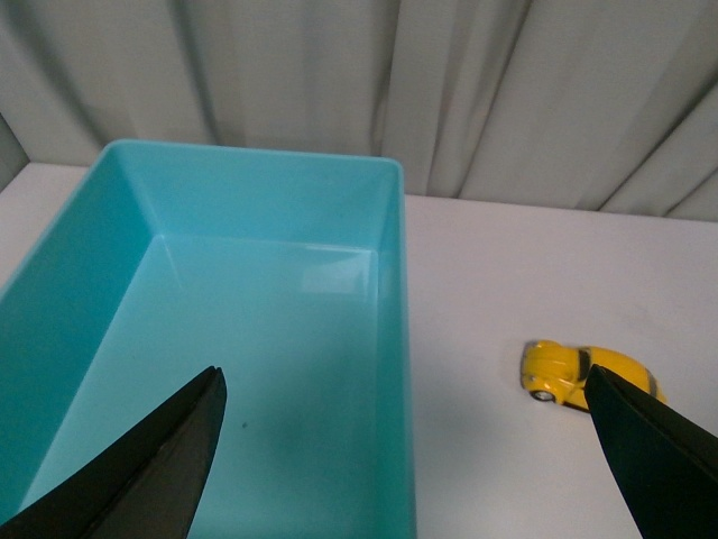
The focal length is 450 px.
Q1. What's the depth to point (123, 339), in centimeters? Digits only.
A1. 35.3

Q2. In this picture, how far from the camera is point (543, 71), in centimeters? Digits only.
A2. 36.7

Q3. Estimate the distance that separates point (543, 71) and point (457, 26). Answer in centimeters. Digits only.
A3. 8.2

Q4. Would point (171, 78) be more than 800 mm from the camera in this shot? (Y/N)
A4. N.

